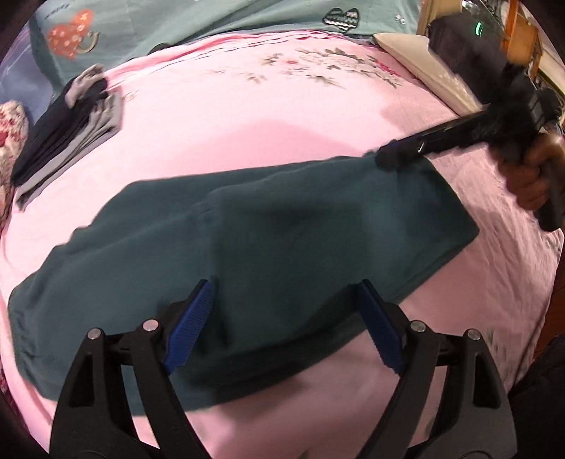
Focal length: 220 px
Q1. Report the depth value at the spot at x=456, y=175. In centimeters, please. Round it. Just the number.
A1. 19

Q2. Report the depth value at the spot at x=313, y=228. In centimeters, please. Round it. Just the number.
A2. 13

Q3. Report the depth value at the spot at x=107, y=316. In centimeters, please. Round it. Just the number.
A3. 10

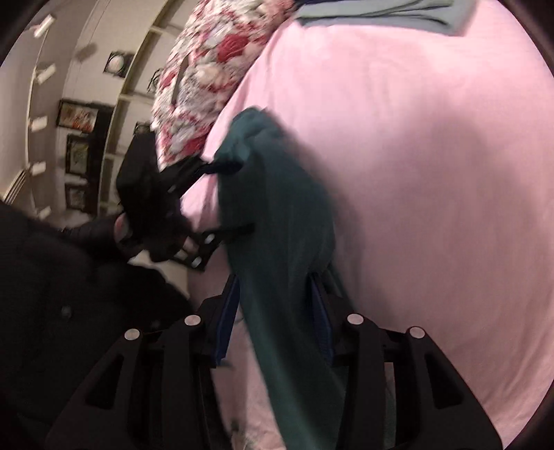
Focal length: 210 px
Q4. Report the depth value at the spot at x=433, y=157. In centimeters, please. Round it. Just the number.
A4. 11

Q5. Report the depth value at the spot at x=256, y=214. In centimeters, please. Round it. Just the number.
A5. 21

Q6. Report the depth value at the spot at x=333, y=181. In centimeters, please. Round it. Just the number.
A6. 17

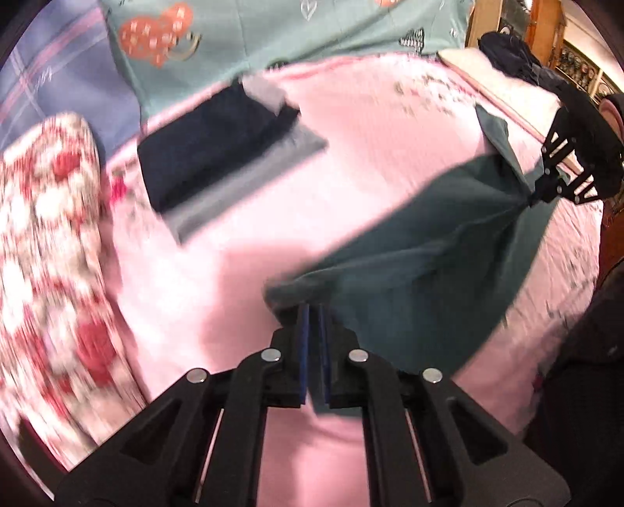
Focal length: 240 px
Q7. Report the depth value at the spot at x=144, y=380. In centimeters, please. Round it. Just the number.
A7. 19

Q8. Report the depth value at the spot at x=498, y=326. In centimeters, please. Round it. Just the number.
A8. 19

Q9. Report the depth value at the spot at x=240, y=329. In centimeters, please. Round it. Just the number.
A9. 22

